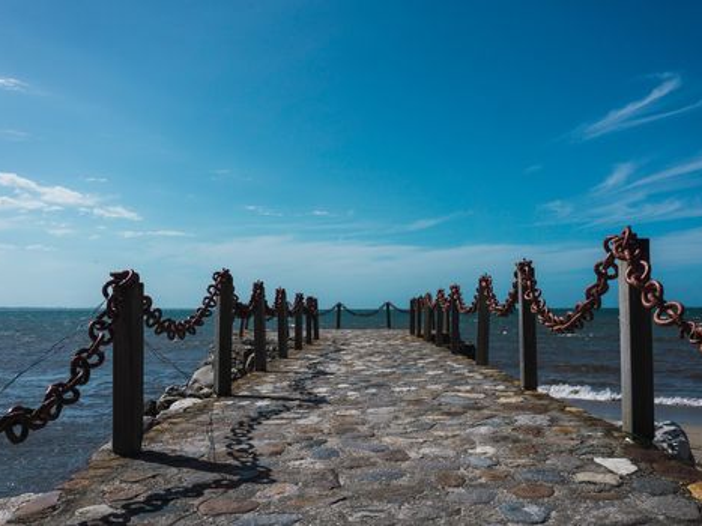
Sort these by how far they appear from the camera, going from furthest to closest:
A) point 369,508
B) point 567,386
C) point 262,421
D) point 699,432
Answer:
point 567,386, point 699,432, point 262,421, point 369,508

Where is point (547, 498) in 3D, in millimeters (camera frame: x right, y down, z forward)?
(1164, 1392, 3353)

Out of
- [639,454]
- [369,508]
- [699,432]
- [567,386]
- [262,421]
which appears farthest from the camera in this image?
[567,386]

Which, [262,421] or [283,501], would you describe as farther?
[262,421]

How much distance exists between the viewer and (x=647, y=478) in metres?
3.63

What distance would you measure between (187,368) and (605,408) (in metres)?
16.7

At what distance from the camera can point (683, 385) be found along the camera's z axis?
20.8 m

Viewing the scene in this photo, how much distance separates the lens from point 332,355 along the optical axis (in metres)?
12.7

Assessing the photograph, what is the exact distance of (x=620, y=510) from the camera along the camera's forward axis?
10.3ft

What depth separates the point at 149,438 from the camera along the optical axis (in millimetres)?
4961

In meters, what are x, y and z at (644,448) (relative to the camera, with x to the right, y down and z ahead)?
(2.23, 1.41, 4.29)

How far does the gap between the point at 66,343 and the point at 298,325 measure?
126ft

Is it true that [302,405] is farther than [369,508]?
Yes

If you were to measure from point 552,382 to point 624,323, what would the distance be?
18683 mm

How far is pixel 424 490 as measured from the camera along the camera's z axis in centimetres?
351

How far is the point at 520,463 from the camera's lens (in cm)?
405

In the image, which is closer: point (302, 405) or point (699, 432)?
point (302, 405)

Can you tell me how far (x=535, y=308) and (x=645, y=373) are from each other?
2228mm

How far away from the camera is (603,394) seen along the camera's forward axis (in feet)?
63.2

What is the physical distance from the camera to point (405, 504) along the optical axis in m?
3.29

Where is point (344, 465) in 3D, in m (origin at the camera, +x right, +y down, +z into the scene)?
(-0.04, 1.45, 4.08)

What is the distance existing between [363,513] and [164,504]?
3.83 feet

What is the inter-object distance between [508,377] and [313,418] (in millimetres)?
3818
